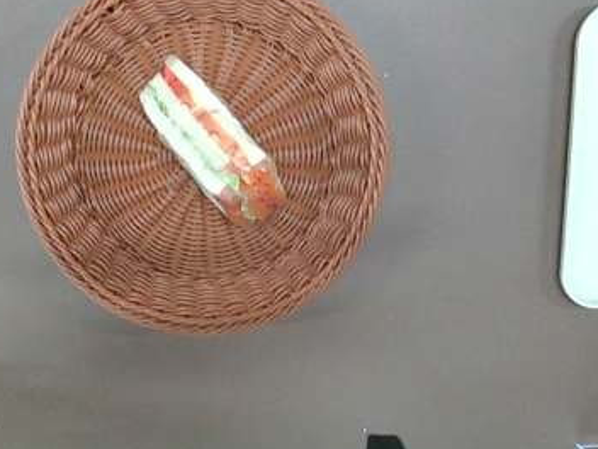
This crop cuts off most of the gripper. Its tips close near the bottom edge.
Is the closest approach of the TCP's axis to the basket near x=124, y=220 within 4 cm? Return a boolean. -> False
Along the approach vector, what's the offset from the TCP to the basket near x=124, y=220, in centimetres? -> 42 cm
